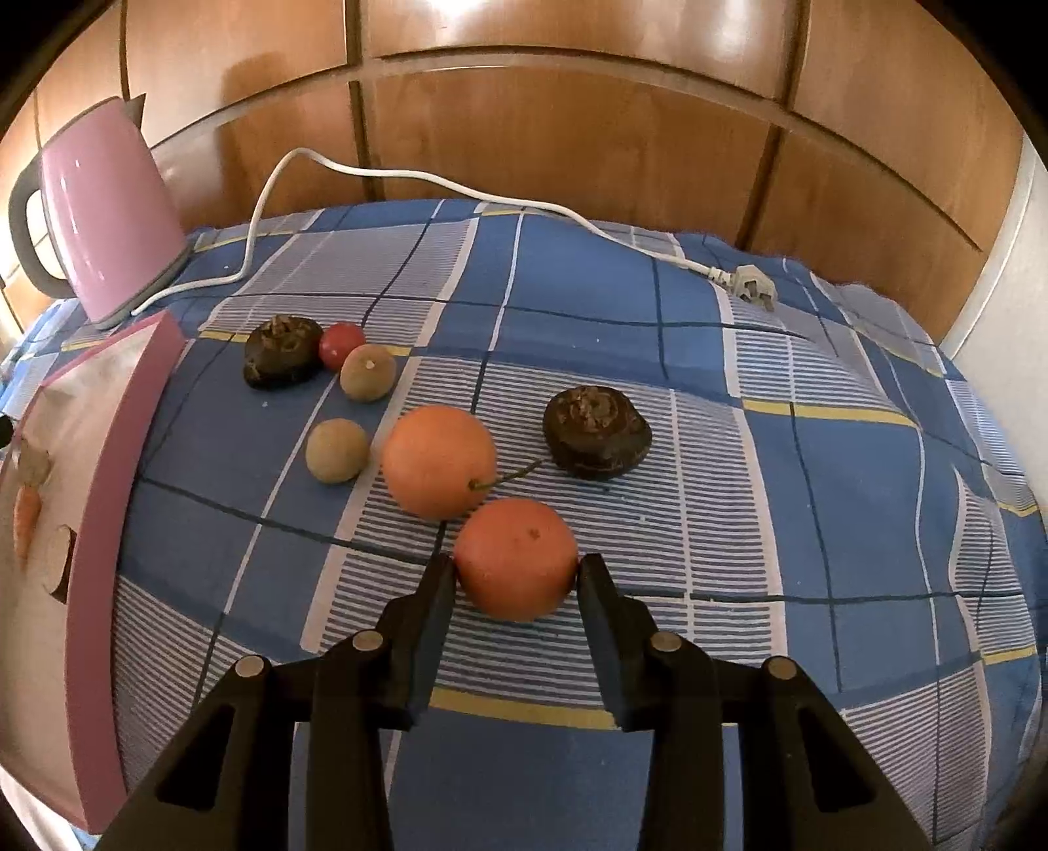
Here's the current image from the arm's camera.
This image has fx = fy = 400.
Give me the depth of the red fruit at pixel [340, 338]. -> 17.8 cm.
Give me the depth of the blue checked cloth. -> 15.7 cm.
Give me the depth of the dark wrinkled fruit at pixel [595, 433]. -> 15.0 cm.
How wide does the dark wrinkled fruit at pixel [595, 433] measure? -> 3.9 cm.
